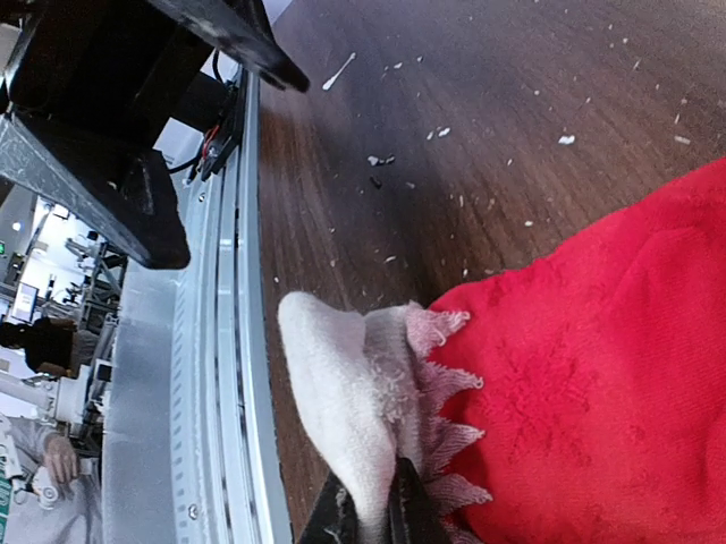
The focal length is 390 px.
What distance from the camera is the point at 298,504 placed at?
0.126m

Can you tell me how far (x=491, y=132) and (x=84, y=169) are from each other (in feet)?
0.390

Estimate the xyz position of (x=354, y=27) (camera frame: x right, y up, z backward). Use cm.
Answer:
(-0.9, 15.9, -22.0)

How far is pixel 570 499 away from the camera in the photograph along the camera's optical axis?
6.0cm

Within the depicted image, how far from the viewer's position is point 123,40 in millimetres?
94

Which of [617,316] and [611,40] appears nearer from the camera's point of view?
[617,316]

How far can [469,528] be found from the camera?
0.072 meters

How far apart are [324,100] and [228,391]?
0.566ft

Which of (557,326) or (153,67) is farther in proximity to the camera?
(153,67)

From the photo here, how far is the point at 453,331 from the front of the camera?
93 mm

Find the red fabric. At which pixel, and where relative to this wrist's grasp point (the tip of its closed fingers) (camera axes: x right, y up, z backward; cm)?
[601,375], offset (4.4, 3.4, 2.8)

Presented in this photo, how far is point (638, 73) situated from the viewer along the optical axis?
0.078 metres

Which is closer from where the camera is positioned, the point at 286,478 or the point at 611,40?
the point at 611,40

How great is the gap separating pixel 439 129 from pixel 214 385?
18.0 cm

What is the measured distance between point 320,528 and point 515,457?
43 millimetres

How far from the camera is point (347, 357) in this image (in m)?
0.083

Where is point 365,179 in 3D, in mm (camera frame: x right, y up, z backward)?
(-1, 37, -155)

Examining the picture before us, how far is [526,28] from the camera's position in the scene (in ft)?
0.368
